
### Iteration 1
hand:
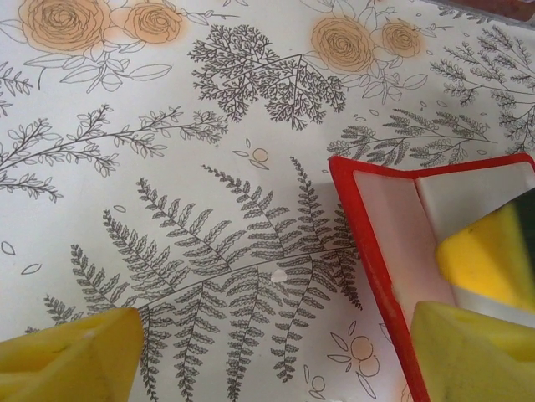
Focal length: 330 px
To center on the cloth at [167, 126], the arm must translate left.

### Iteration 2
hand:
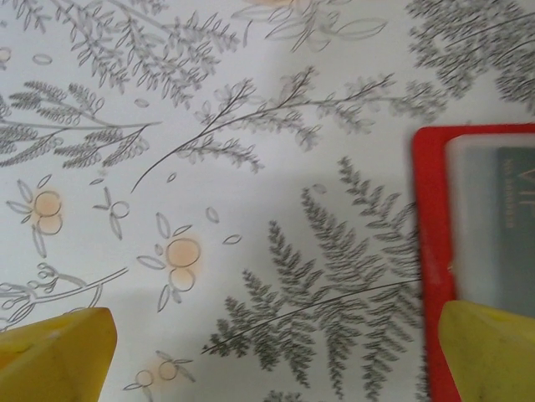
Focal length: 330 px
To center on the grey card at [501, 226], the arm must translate right.
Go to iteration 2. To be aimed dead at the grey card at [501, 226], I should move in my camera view up.
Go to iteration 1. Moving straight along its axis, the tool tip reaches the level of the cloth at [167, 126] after 8.5 centimeters.
